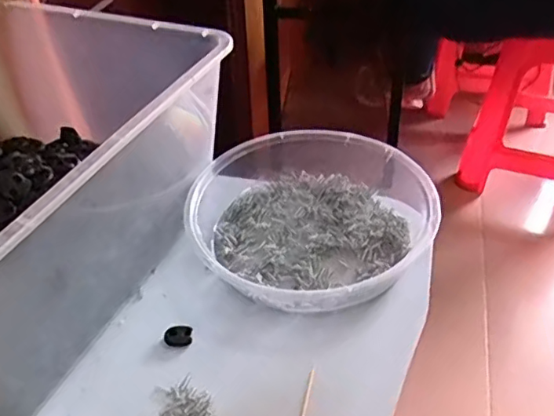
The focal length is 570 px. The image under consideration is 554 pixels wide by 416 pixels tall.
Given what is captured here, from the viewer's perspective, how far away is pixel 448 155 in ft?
7.45

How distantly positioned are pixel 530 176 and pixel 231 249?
1.50 meters

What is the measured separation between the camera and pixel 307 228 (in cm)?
45.9

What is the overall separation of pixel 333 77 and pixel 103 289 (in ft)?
5.34

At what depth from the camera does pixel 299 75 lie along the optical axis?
1.92m

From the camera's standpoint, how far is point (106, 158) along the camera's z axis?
31.4 cm

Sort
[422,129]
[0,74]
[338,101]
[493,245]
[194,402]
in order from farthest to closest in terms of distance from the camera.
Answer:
[422,129], [338,101], [493,245], [0,74], [194,402]

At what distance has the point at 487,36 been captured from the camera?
1570 millimetres

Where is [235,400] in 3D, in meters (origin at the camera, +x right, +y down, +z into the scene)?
(-0.026, 0.119, 0.350)

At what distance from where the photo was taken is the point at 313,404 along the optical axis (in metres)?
0.34

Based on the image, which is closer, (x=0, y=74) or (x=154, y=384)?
(x=154, y=384)

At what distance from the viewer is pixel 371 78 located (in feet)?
6.11

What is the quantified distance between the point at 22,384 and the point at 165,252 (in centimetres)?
15.4

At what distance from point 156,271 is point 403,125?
1950 millimetres

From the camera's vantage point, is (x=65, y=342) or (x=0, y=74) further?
(x=0, y=74)

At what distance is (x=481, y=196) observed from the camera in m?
1.75

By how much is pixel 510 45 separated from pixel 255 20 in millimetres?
687

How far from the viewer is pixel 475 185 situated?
5.793 ft

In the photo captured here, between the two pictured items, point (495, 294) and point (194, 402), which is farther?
point (495, 294)

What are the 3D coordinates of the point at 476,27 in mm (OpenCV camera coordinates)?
(542, -489, 1542)

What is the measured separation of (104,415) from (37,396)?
0.138 ft

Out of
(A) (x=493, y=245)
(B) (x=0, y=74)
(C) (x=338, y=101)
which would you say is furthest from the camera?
(C) (x=338, y=101)

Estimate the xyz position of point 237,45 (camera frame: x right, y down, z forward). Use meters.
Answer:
(-0.105, -0.430, 1.507)
